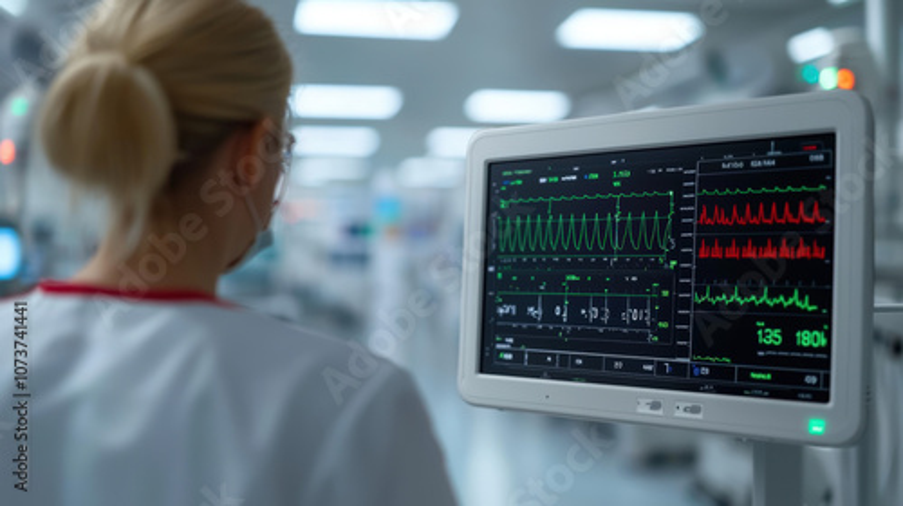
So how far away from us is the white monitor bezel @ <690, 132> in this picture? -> 123.0 cm
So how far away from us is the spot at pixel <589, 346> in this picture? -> 127.7 cm
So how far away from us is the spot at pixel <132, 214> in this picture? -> 106.2 cm
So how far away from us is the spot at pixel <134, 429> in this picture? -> 100.4 cm
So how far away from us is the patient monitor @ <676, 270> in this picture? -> 123.3 cm
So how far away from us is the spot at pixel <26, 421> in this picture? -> 102.3 cm
